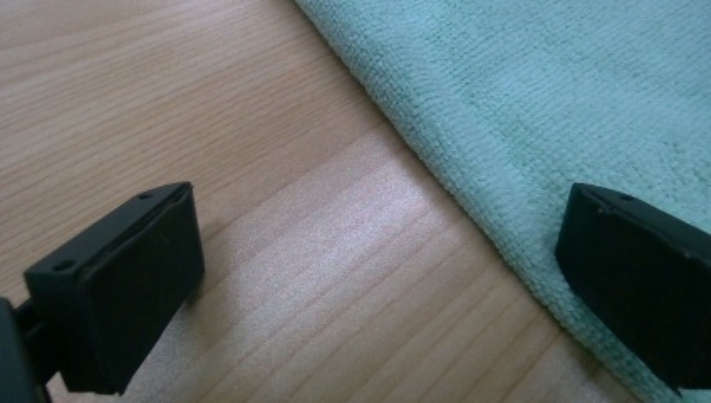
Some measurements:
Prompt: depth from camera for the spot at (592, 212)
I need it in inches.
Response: ~2.9 in

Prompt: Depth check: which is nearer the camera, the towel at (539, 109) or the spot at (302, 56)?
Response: the towel at (539, 109)

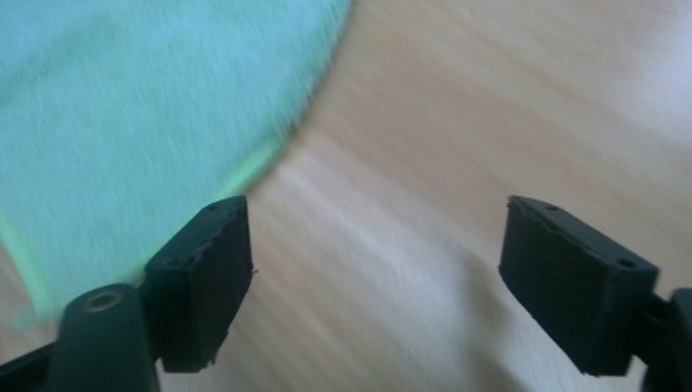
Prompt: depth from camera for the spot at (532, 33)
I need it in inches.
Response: ~6.6 in

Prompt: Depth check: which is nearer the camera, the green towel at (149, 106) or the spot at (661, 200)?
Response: the spot at (661, 200)

